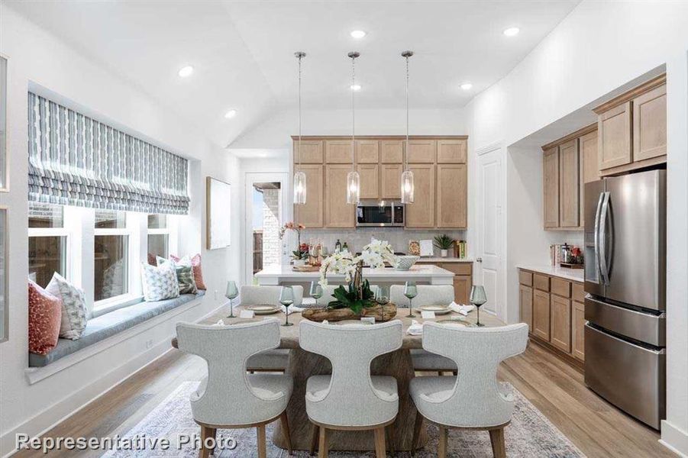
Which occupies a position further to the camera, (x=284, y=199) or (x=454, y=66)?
(x=284, y=199)

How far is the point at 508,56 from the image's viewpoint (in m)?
4.89

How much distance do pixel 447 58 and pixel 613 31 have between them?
1.92 metres

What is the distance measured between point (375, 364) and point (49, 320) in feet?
6.86

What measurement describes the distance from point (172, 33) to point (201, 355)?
2775 mm

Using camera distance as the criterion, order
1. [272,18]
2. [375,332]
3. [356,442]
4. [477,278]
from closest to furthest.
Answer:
[375,332], [356,442], [272,18], [477,278]

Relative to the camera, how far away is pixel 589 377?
369 centimetres

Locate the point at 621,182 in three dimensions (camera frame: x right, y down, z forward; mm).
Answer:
(1907, -323, 3223)

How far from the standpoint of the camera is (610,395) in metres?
3.36

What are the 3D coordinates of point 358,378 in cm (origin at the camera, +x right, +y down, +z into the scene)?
(7, 71, 224)

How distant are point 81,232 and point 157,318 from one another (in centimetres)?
119

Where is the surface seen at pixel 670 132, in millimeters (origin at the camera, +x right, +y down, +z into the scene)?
(1942, -575, 2791)

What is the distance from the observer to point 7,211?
268 centimetres

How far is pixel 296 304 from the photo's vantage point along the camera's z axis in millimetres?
3547

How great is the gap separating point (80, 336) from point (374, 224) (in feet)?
13.8

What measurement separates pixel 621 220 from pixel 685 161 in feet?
2.11

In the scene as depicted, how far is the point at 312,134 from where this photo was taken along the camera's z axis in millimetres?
7023

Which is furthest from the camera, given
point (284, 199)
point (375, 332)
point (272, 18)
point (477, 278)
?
point (284, 199)

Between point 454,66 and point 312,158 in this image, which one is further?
point 312,158

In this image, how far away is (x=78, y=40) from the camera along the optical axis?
10.7 ft

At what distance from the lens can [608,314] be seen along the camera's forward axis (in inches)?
132

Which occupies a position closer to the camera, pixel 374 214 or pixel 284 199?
pixel 374 214

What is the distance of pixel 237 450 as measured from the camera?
2754 mm
